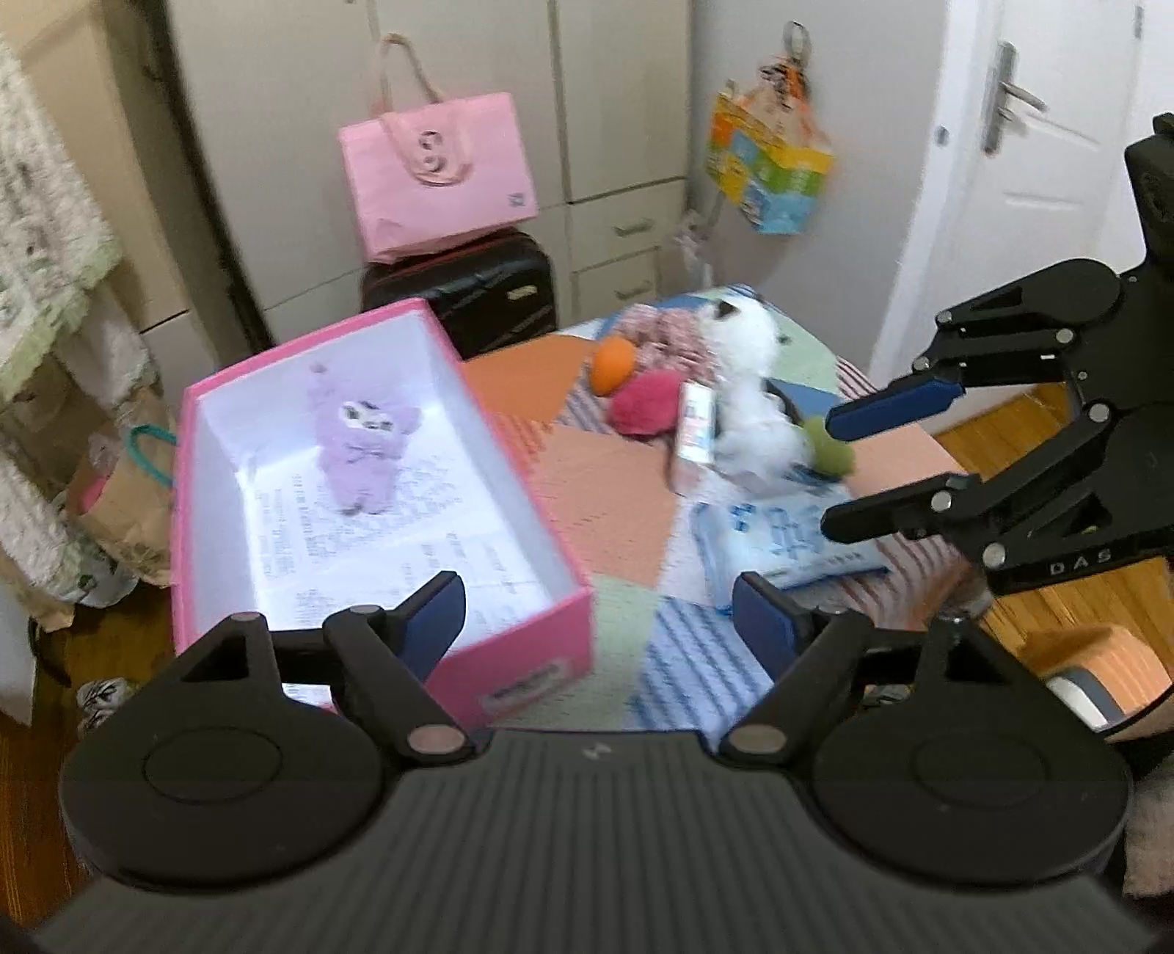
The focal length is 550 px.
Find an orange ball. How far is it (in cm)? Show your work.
Pixel: (613, 363)
Edge pixels: (590, 385), (632, 343)
Span in pixels = √((632 − 590)² + (385 − 343)²) = 59 px
Real span ≈ 5.0 cm
Distance from the camera = focal length × real span / span in pixels = 550 × 5.0 / 59 = 46.6 cm
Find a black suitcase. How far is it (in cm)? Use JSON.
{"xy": [478, 293], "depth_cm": 90.4}
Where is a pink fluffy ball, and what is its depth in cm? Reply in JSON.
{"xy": [646, 403], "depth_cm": 40.9}
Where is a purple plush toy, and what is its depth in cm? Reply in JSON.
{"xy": [360, 455], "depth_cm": 37.0}
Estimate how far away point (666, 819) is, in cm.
4.6
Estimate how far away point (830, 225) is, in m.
0.90
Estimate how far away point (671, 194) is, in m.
1.25
